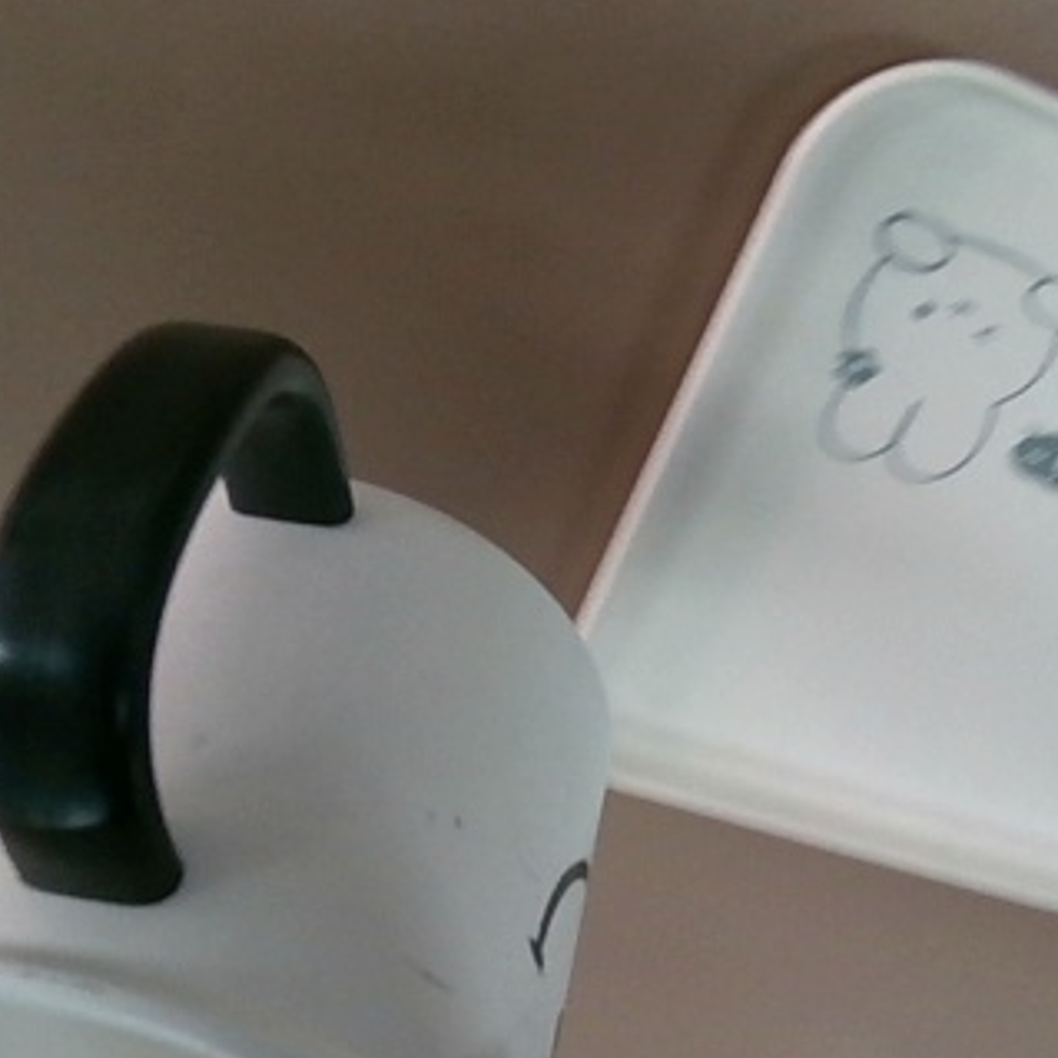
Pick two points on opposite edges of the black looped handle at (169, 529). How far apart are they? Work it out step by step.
Real size ≈ 5.3 cm
Edge pixels: (14, 863), (261, 334)
Apparent size = sqrt((261 - 14)^2 + (863 - 334)^2) = 584 px
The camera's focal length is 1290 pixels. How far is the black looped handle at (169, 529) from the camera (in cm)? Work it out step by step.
Distance from the camera = focal length * real size / apparent size = 1290 * 5.3 / 584 = 11.7 cm
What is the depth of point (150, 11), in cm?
27.0
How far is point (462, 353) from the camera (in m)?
0.319
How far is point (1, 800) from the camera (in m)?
0.106
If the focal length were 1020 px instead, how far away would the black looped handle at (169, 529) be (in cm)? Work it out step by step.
Distance from the camera = focal length * real size / apparent size = 1020 * 5.3 / 584 = 9.3 cm
